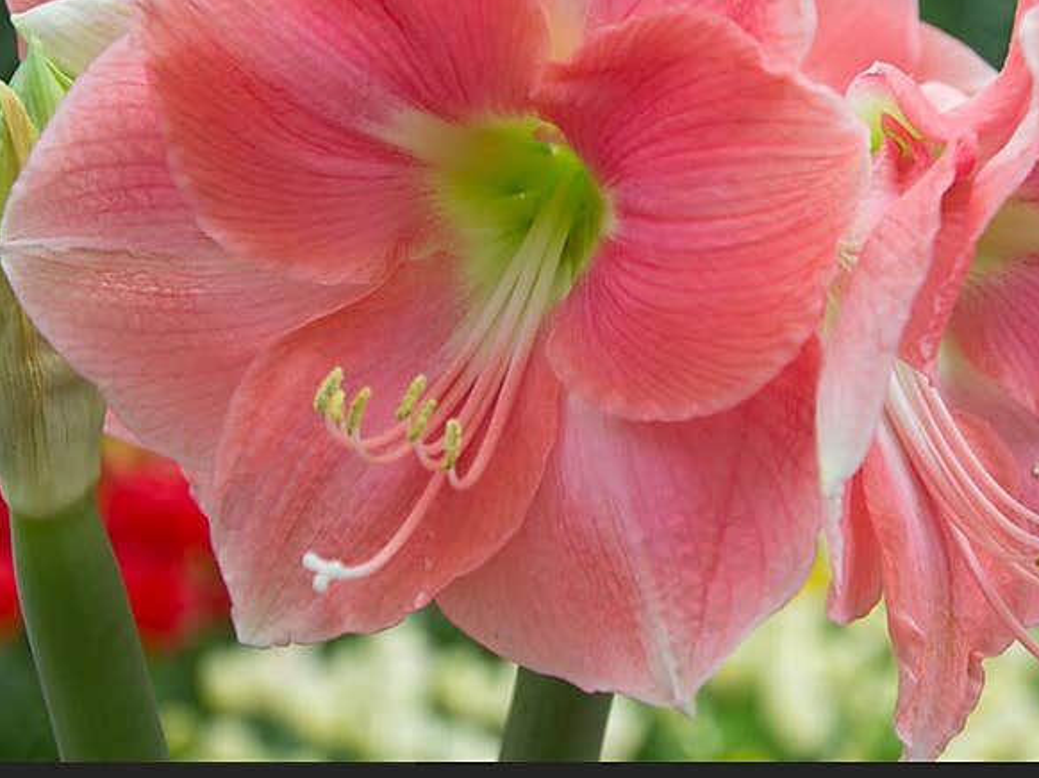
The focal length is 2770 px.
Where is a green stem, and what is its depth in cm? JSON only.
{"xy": [84, 637], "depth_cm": 50.3}
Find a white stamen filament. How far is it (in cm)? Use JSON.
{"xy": [456, 395], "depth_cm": 50.8}
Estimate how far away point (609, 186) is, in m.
0.50
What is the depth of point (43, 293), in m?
0.48
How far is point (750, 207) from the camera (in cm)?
47.2
